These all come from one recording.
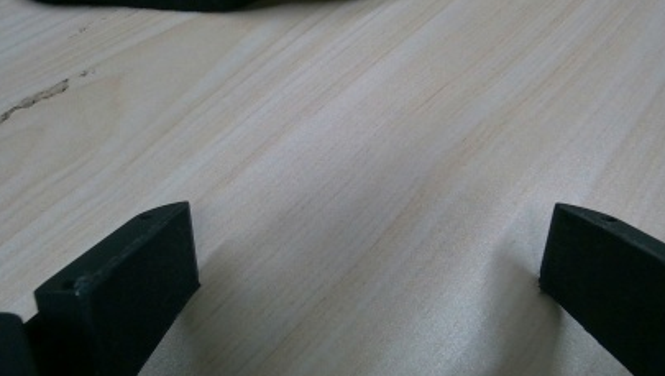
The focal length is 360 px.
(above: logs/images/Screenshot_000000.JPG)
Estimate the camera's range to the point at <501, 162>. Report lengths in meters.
0.114 meters
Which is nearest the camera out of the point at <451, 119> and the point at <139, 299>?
the point at <139, 299>
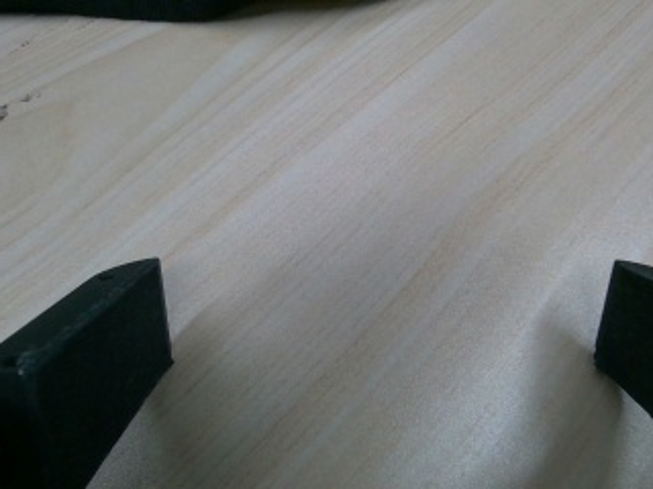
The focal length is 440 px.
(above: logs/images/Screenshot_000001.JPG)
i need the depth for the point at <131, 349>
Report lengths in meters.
0.072 meters
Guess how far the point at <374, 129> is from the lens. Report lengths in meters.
0.126 meters
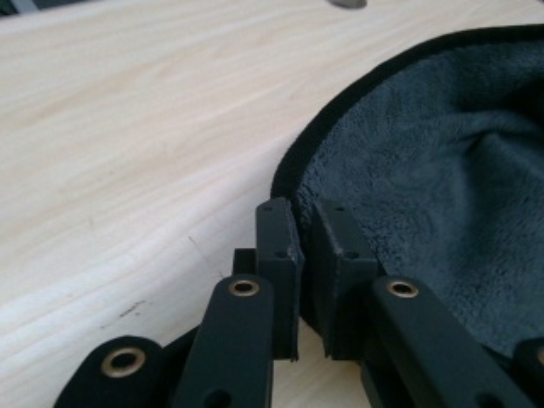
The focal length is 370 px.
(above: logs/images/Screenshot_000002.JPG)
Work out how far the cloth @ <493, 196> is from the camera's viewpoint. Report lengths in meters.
0.215 meters
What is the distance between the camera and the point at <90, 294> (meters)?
0.170 meters
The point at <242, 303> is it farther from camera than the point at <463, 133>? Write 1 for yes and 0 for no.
0
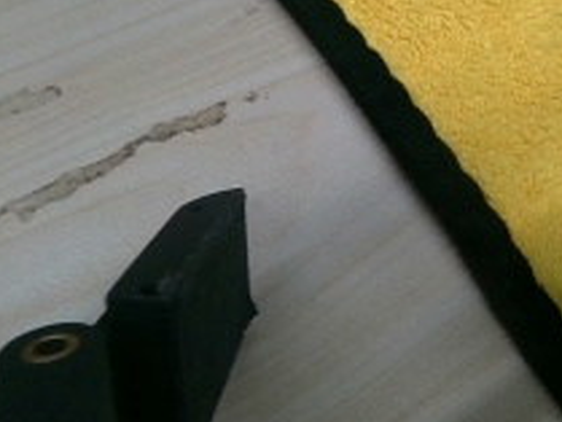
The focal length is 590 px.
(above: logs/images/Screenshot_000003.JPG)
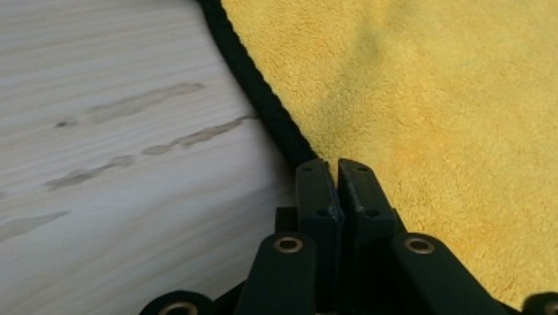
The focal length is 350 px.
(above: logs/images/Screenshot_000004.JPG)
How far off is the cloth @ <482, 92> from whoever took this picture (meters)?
0.172 meters
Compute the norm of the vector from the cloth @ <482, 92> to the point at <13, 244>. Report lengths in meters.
0.205 meters
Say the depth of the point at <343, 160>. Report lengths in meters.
0.109 meters
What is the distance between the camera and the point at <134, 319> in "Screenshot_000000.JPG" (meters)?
0.061 meters
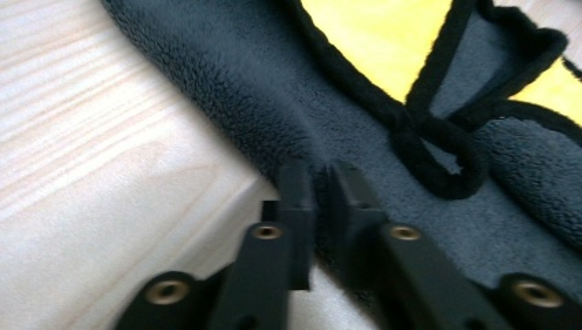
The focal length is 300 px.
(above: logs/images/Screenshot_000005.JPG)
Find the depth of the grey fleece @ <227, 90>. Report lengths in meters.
0.103 meters
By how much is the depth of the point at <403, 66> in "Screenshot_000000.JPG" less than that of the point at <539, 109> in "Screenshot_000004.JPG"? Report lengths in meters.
0.038 meters
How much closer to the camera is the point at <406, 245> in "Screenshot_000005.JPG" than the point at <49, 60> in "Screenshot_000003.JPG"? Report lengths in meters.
0.078 meters
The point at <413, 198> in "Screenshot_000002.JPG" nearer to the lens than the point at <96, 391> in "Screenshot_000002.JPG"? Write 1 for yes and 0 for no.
0
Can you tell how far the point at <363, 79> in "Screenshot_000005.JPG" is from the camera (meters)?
0.134 meters
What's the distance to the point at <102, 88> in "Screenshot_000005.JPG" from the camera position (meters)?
0.119 meters
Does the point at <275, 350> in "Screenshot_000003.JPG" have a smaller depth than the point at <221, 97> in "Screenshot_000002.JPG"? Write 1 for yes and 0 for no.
1
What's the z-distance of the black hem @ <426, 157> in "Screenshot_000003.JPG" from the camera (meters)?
0.122 meters
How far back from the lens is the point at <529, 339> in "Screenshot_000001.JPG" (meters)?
0.097 meters
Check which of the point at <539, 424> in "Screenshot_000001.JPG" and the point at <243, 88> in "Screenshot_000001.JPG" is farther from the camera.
the point at <243, 88> in "Screenshot_000001.JPG"
